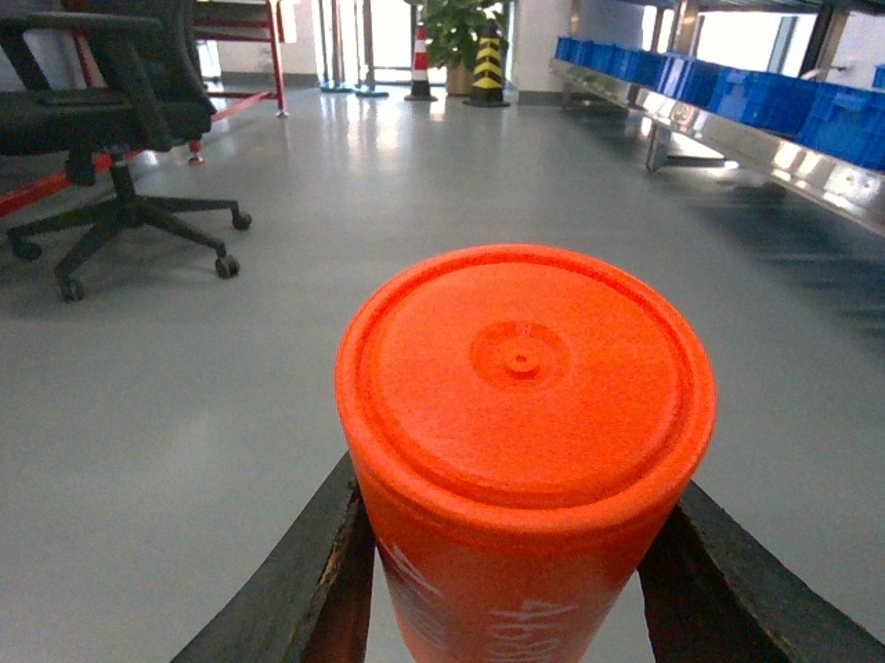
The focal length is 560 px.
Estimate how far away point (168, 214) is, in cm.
152.9
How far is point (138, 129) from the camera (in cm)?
129.0
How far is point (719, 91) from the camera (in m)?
1.777
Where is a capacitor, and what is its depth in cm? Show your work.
Pixel: (526, 402)
Opposite edges: (350, 453), (704, 453)
Size in pixels = 704 - 350 = 354 px
Physical size ~ 4.0 cm
Distance = focal length * physical size / size in pixels = 560 * 4.0 / 354 = 6.3 cm
